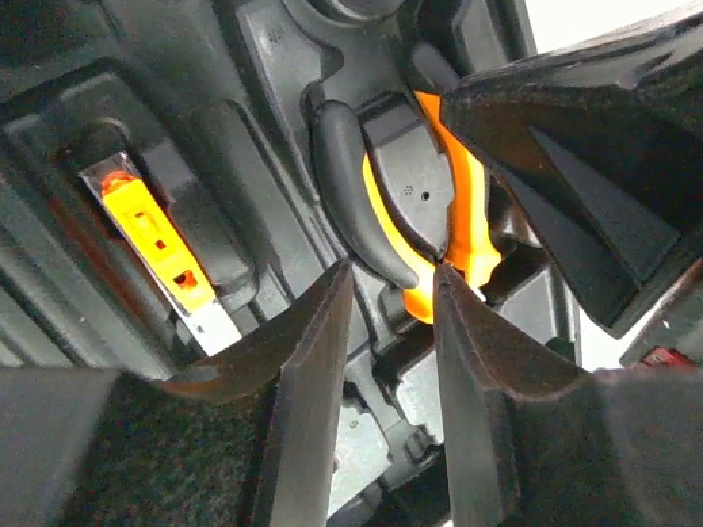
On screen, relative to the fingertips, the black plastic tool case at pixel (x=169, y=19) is higher.
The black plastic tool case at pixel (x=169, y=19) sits 0.087 meters from the gripper's fingertips.
